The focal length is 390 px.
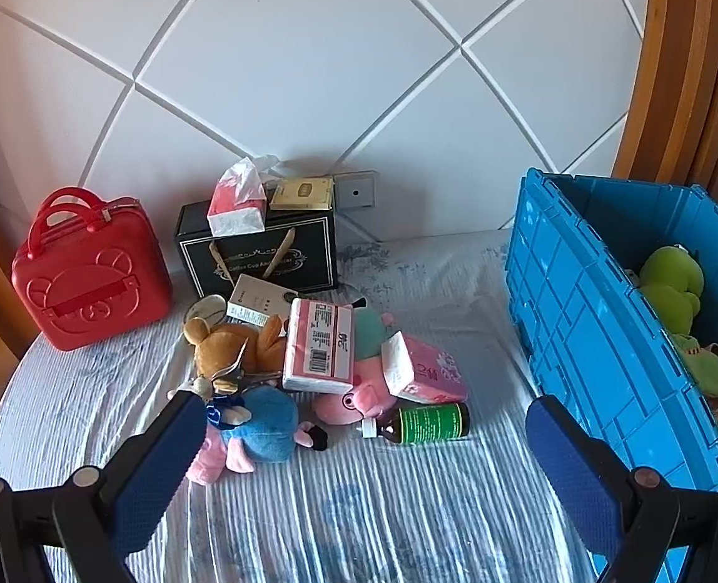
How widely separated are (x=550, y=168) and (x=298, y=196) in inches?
23.69

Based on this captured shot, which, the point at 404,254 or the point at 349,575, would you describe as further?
the point at 404,254

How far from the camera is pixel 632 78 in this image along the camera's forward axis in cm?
64.8

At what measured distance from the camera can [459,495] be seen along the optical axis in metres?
0.46

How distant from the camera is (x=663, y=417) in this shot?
23.9 centimetres

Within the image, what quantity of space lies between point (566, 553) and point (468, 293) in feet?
1.68

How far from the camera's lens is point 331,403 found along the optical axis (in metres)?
0.53

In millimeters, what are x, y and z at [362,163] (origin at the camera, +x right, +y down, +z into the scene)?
(7, -252, 731)

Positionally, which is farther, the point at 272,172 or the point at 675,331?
the point at 272,172

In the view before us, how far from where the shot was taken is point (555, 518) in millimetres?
415

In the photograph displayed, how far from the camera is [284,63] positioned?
56.9 cm

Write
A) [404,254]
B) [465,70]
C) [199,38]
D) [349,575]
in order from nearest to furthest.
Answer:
[349,575], [199,38], [465,70], [404,254]

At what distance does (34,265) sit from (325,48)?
631 millimetres

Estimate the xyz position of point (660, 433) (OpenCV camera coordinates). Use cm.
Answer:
(26.0, 12.4, 24.1)

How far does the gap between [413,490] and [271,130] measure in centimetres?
63.8

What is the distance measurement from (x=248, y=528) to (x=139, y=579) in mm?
190

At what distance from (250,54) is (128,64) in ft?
0.74

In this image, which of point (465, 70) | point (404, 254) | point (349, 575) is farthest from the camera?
point (404, 254)

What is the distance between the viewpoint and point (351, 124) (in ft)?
2.21

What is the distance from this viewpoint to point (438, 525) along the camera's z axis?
1.417 ft

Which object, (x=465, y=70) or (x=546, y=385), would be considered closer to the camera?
(x=546, y=385)

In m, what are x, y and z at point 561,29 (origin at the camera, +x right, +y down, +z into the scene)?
(0.412, -0.534, 0.569)

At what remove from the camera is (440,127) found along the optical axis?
2.306 feet
